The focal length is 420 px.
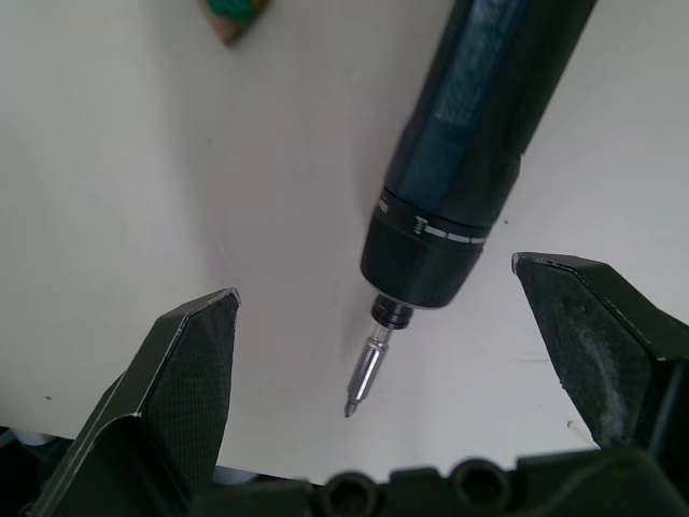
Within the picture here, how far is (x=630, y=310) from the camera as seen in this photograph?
0.068 meters

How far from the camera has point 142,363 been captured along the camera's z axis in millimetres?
69

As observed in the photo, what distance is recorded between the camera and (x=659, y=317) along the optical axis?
6.6 centimetres

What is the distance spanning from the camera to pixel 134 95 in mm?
167

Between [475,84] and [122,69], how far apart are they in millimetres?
136

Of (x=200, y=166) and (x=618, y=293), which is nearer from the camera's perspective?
(x=618, y=293)

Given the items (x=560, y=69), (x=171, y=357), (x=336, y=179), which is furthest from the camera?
(x=336, y=179)

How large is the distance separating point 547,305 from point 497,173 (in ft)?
0.161

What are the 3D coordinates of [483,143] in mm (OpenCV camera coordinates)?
(40, -32, 118)

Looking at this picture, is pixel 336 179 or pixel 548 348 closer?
pixel 548 348

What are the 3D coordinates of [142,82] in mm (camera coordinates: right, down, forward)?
(-78, -69, 165)

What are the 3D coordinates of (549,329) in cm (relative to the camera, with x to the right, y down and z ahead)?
(4.4, 1.5, 8.8)

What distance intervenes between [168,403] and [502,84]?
109 millimetres

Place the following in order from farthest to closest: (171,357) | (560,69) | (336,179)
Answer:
(336,179) → (560,69) → (171,357)

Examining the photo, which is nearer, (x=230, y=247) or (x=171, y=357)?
(x=171, y=357)

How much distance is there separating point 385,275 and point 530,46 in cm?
7.6

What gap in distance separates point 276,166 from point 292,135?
0.014m

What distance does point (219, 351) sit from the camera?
0.087 meters

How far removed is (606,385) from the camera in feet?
0.229

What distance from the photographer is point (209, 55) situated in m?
0.157

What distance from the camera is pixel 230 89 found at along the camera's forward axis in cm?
15.9

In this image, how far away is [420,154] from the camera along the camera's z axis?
0.407ft

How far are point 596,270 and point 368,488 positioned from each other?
57mm
